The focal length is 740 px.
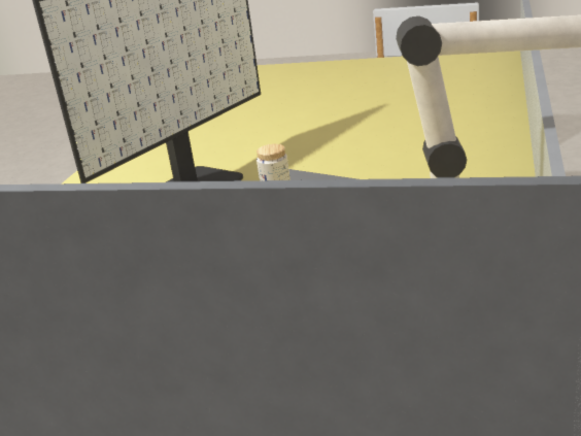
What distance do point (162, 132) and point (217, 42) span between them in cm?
27.3

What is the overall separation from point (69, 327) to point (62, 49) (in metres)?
0.66

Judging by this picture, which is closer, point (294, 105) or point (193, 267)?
point (193, 267)

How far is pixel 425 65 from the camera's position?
4.295 ft

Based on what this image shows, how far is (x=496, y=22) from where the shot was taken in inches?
50.92

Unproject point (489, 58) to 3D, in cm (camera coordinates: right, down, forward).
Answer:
(66.8, -53.6, 249.6)

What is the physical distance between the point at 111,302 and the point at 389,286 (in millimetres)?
355

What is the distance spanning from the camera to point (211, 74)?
176.9 centimetres

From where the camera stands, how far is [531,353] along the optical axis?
2.691ft

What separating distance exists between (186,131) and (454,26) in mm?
700

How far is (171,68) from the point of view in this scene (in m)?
1.66

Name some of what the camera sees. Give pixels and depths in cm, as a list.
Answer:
- monitor [148,65]: 160.2 cm

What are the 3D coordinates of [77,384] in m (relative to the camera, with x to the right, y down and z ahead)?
(-0.294, 0.231, 1.015)

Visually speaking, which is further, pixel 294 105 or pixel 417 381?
pixel 294 105

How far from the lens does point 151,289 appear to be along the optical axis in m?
0.91

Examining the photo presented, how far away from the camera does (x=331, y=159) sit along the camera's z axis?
1.85 metres

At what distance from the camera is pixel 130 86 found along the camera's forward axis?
1.57 metres
